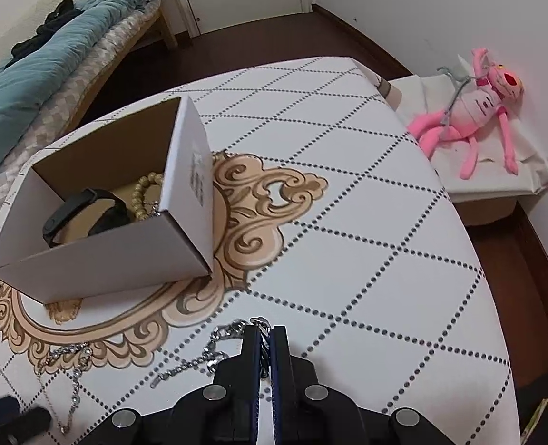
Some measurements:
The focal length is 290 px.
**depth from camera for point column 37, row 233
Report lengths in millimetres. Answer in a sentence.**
The image puts point column 37, row 233 at a depth of 209 millimeters.

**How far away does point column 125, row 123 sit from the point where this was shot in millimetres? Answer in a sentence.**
Looking through the camera, point column 125, row 123 is about 210 millimeters away.

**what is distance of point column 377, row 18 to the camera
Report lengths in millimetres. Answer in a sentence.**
Looking through the camera, point column 377, row 18 is about 1043 millimeters away.

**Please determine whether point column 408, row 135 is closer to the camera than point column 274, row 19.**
Yes.

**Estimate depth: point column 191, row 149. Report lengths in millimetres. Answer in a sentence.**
From the lens, point column 191, row 149 is about 189 millimeters away.

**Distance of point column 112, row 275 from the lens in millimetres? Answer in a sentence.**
Measured from the camera, point column 112, row 275 is 174 millimeters away.

